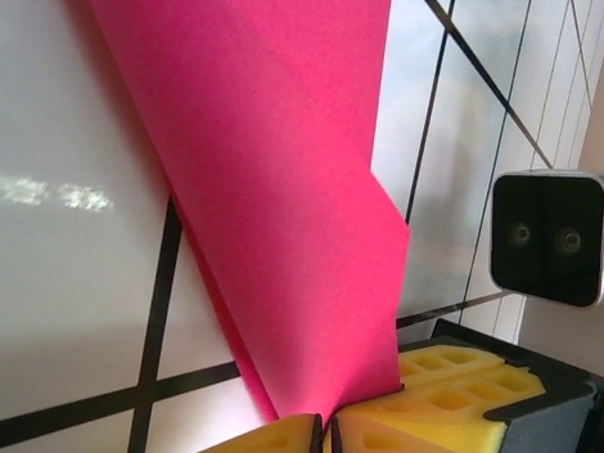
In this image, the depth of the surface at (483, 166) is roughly 23.2cm.
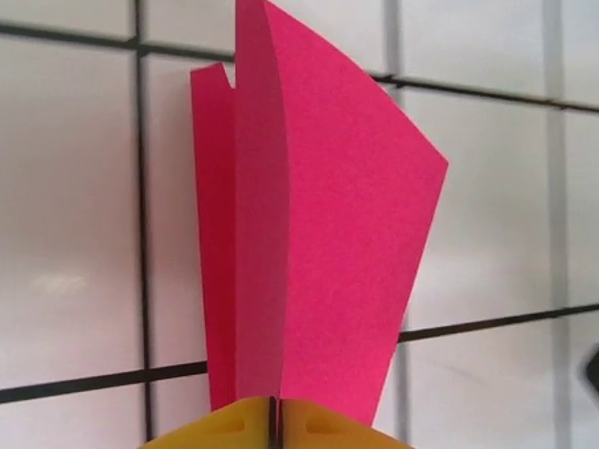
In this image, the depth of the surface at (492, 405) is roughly 23.2cm.
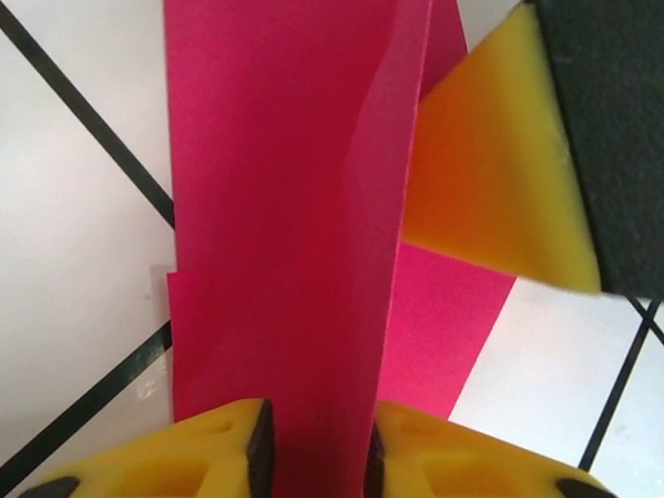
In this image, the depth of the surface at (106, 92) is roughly 10.2cm.
